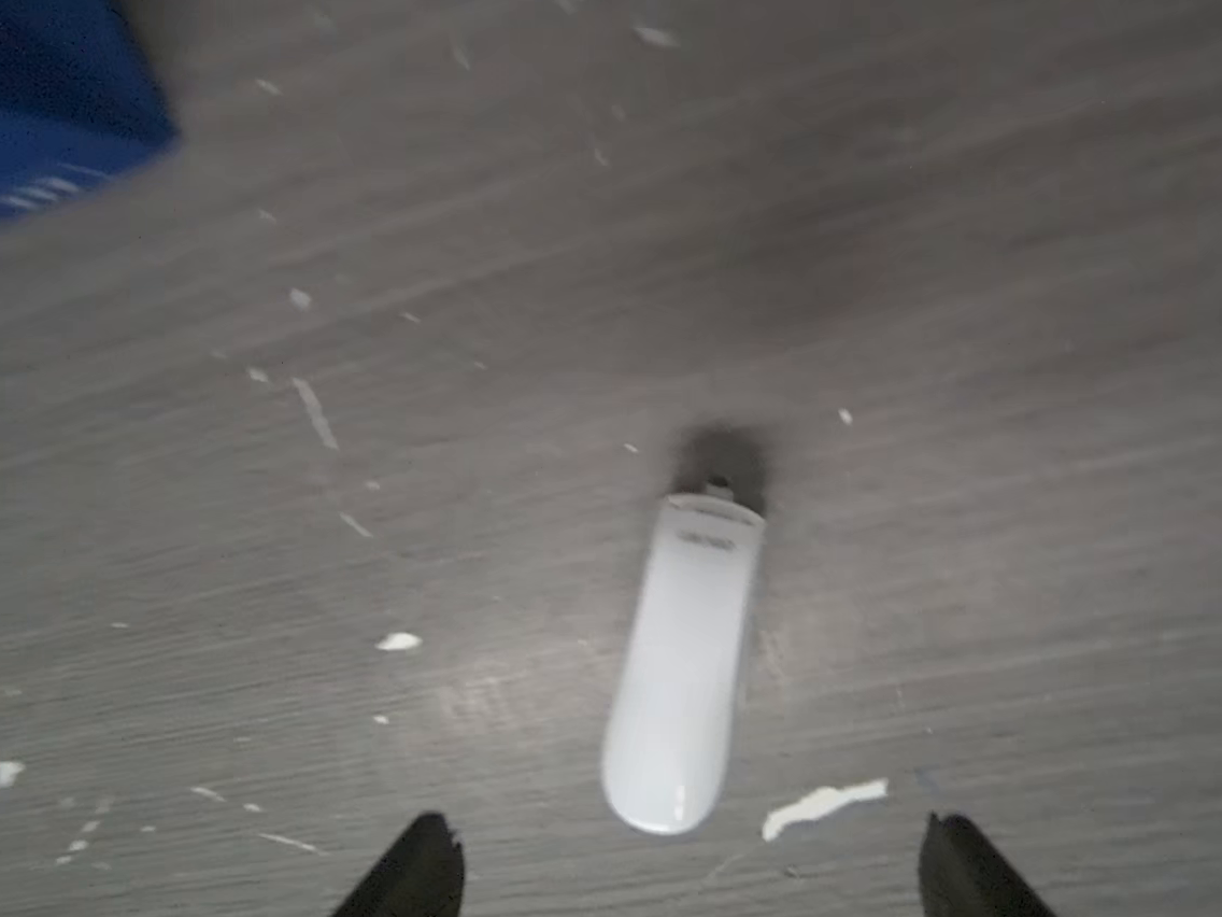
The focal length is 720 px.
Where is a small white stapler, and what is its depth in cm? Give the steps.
Position in the image: (683, 667)
Edge pixels: (626, 650), (739, 669)
Size in pixels = sqrt((739 - 626)^2 + (669 - 650)^2) = 115 px
Real size ≈ 2.2 cm
Distance from the camera = focal length * real size / size in pixels = 720 * 2.2 / 115 = 13.8 cm
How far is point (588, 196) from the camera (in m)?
0.151
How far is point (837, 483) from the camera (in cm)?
15.9
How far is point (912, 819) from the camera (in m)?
0.176
